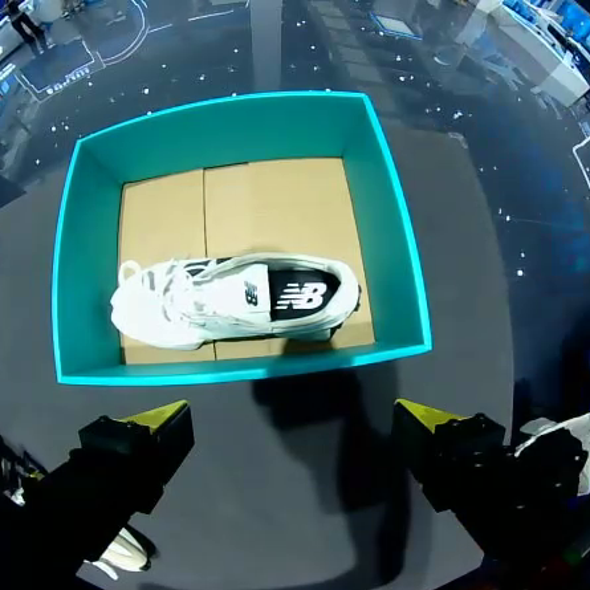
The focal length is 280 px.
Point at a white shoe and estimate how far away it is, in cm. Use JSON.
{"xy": [240, 298], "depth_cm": 25.7}
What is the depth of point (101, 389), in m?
0.339
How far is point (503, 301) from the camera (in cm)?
39.0
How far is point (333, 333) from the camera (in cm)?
35.6
